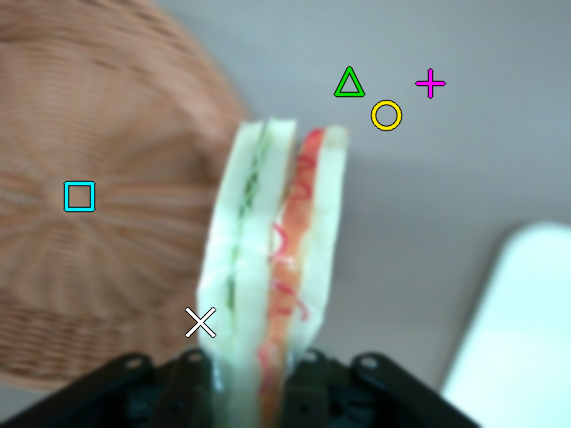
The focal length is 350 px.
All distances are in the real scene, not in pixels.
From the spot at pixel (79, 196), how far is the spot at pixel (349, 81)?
22.3 centimetres
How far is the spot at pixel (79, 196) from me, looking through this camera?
26.4 centimetres
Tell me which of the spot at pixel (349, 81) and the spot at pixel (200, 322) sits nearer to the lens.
The spot at pixel (200, 322)
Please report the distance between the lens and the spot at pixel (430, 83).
26.1 centimetres
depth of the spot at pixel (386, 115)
26.7 centimetres
